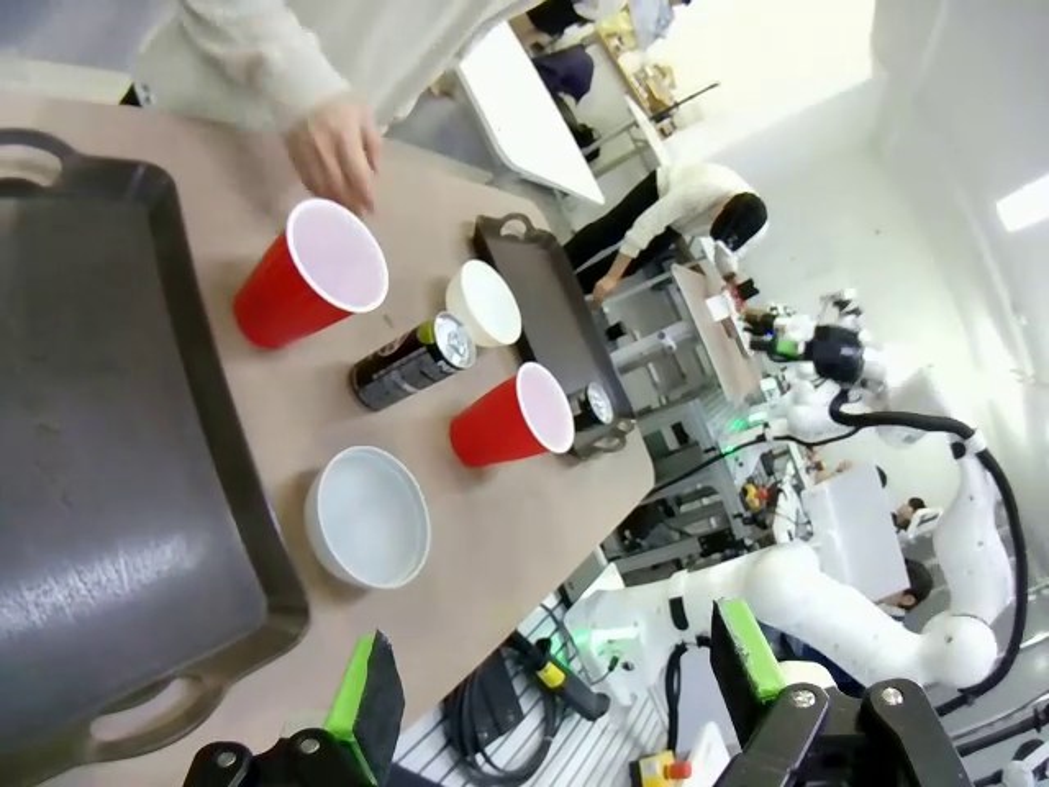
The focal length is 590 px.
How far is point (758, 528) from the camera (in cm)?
229.4
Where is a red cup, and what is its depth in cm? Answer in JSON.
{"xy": [289, 304], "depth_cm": 38.5}
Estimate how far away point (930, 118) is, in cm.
268.5
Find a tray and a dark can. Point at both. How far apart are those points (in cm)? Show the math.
Tray: pixel (148, 574), depth ≈ 29.9 cm
Dark can: pixel (435, 351), depth ≈ 47.3 cm
Difference in the image plane ≈ 21.5 cm
Depth difference = 47.3 − 29.9 = 17.4 cm
Distance = √(difference in the image plane² + depth difference²) = √(21.5² + 17.4²) = 27.7 cm
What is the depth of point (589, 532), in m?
0.817
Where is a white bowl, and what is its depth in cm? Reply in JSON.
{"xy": [366, 507], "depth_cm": 47.8}
